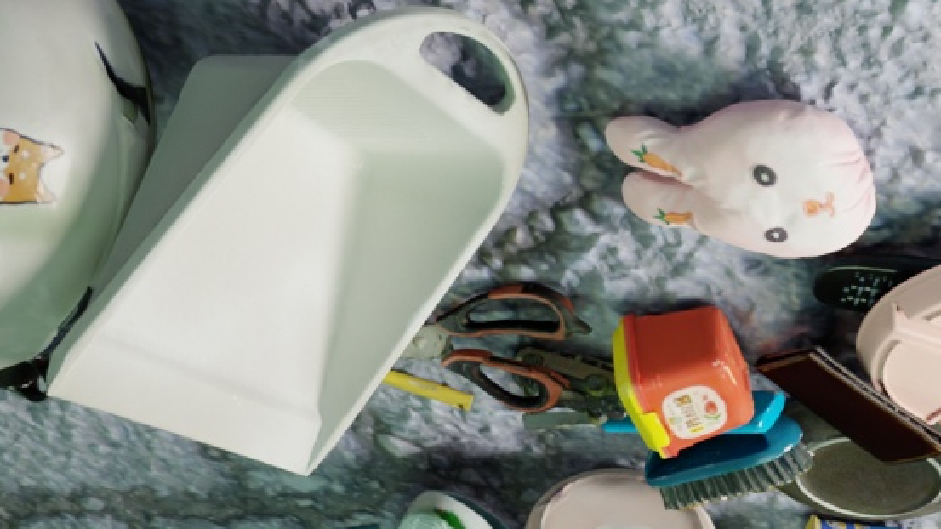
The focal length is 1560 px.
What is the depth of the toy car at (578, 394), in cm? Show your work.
Opposite edges: (525, 416), (625, 416)
True size parallel to the image plane ~ 7.2 cm
Apparent size = 625 - 525 = 100 px
Depth = focal length * true size / apparent size = 1560 * 7.2 / 100 = 112.3 cm
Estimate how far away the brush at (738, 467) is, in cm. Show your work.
Opposite edges: (647, 483), (802, 434)
True size parallel to the image plane ~ 12.1 cm
Apparent size = sqrt((802 - 647)**2 + (483 - 434)**2) = 163 px
Depth = focal length * true size / apparent size = 1560 * 12.1 / 163 = 115.8 cm
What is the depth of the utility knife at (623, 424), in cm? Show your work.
Opposite edges: (526, 429), (784, 409)
True size parallel to the image plane ~ 18.9 cm
Apparent size = sqrt((784 - 526)**2 + (429 - 409)**2) = 259 px
Depth = focal length * true size / apparent size = 1560 * 18.9 / 259 = 113.8 cm
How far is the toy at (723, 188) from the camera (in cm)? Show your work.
Opposite edges: (622, 199), (872, 171)
True size parallel to the image plane ~ 14.9 cm
Apparent size = sqrt((872 - 622)**2 + (199 - 171)**2) = 252 px
Depth = focal length * true size / apparent size = 1560 * 14.9 / 252 = 92.2 cm
